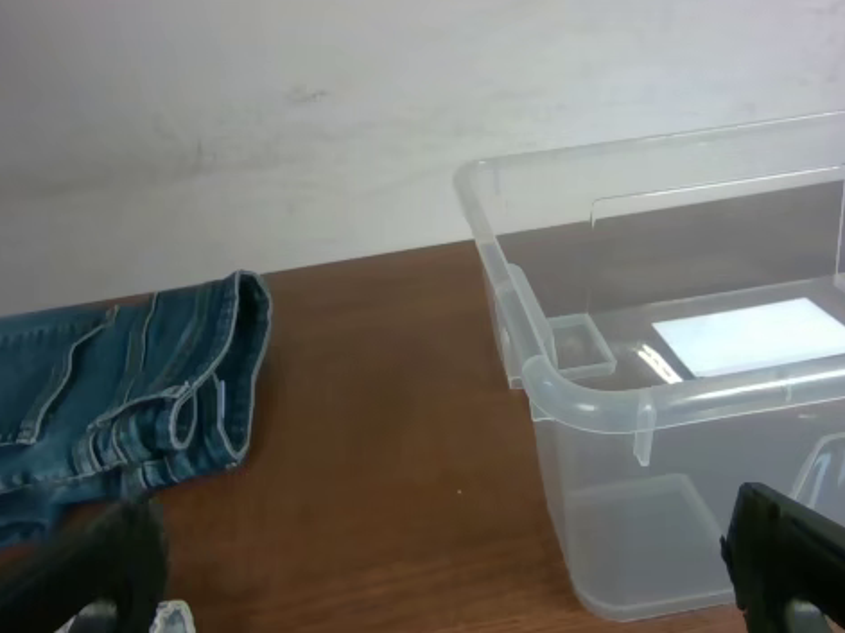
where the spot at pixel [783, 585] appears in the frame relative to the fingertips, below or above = Below.
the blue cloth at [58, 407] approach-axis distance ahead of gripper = 23.2 centimetres.
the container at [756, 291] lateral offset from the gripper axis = Right: 24.0 centimetres.
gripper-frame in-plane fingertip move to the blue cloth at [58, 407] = Left: 25.1 centimetres; down: 14.5 centimetres.
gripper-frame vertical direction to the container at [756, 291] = Down.
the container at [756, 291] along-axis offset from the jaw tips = 34.8 centimetres.
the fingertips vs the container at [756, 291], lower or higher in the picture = Lower.
